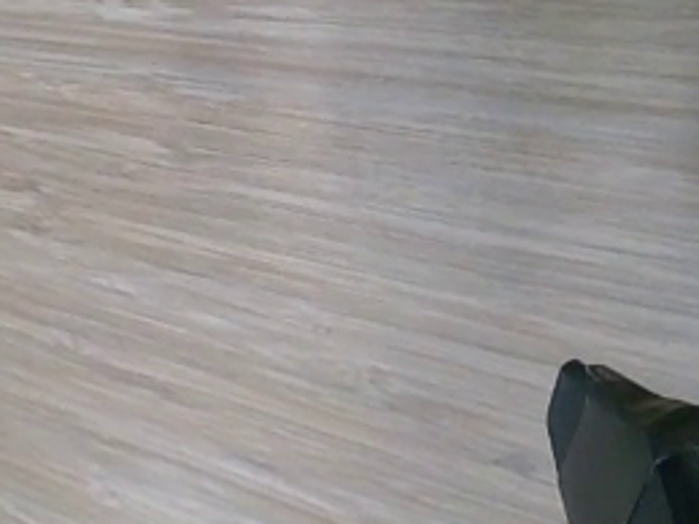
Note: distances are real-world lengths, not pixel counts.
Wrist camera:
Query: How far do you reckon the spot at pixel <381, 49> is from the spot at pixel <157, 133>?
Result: 0.065 m
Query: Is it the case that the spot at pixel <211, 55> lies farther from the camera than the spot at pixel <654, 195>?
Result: yes
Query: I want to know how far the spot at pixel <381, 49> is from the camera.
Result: 0.208 m
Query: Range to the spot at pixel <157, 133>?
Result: 0.246 m
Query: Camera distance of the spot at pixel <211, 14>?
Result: 0.226 m
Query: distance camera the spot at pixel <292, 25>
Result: 0.216 m
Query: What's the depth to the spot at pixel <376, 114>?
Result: 0.214 m
